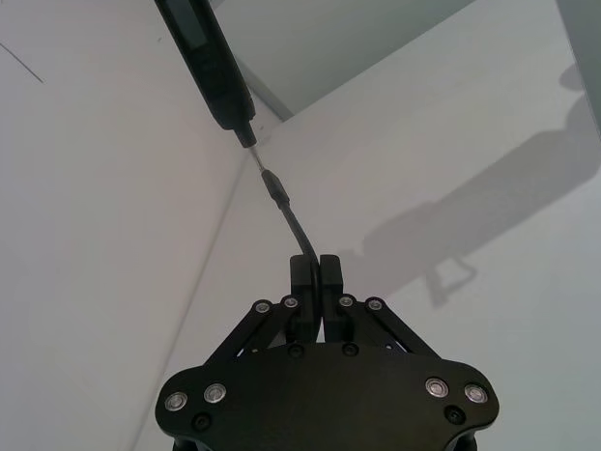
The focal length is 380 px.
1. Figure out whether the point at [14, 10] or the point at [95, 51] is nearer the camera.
the point at [14, 10]
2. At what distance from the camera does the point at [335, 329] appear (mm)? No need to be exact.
about 146 millimeters
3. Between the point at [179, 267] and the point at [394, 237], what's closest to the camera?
the point at [394, 237]
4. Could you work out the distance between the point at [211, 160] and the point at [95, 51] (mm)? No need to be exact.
about 271 millimeters
